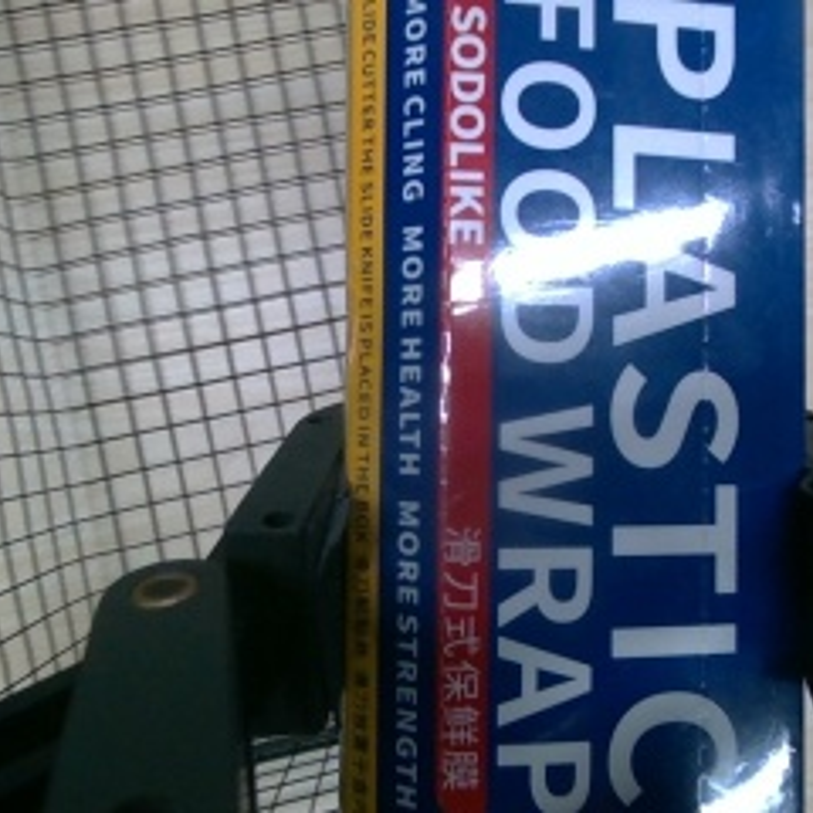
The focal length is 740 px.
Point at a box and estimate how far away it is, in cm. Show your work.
Position in the image: (577, 431)
Opposite edges: (350, 406), (801, 406)
Apparent span = 801 - 350 = 451 px
True span: about 5.2 cm
Depth = focal length * true span / apparent span = 740 * 5.2 / 451 = 8.5 cm
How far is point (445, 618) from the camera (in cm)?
8.0
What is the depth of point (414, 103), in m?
0.08
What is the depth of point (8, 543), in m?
0.26
